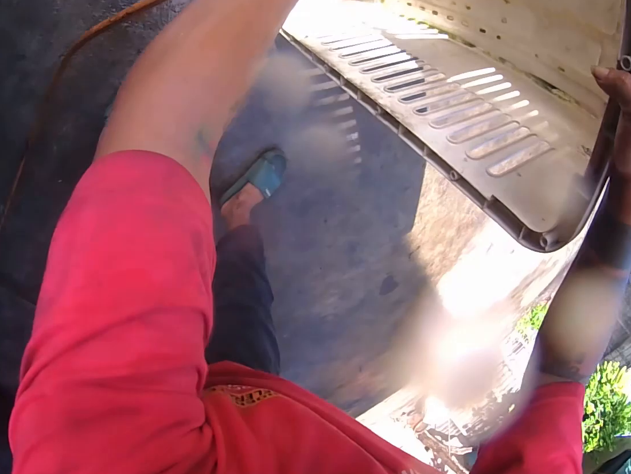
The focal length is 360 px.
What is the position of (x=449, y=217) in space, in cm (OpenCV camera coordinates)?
(66.6, -8.6, 167.2)

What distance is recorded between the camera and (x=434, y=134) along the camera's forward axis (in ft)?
1.49

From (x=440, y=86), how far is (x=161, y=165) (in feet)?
1.71

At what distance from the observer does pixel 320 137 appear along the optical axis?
1.11 meters

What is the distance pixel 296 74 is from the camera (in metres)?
0.99

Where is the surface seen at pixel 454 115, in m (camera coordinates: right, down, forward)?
(0.211, -0.173, 0.476)

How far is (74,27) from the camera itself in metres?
0.59

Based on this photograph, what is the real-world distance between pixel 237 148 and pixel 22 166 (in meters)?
0.64

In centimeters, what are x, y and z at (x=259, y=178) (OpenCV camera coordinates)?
(-17.2, -18.0, 107.5)

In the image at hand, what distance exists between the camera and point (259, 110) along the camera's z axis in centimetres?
100.6

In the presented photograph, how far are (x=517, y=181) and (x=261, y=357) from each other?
0.53m

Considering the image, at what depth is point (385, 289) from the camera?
192.8cm

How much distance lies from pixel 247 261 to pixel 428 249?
4.260ft

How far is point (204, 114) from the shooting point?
186 millimetres

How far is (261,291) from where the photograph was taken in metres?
0.77

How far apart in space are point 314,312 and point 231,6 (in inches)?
61.95

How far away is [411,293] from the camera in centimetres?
209.8
